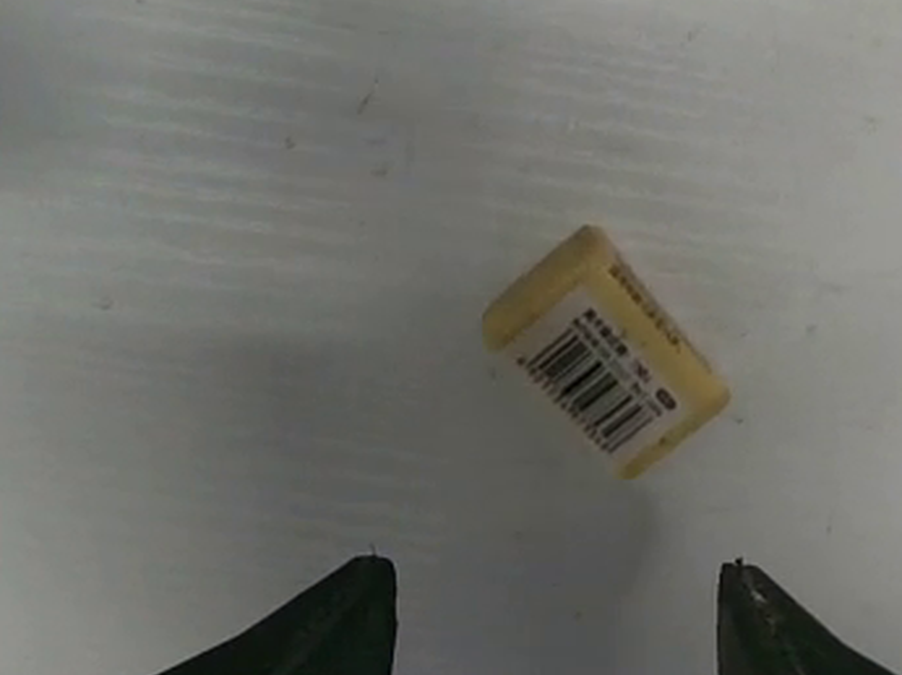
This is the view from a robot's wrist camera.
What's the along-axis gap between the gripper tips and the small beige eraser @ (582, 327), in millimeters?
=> 26 mm or so.
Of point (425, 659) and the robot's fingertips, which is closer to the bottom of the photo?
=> Point (425, 659) is closer to the bottom edge than the robot's fingertips.
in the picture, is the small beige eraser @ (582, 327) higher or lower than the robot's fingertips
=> The small beige eraser @ (582, 327) is higher in the picture.
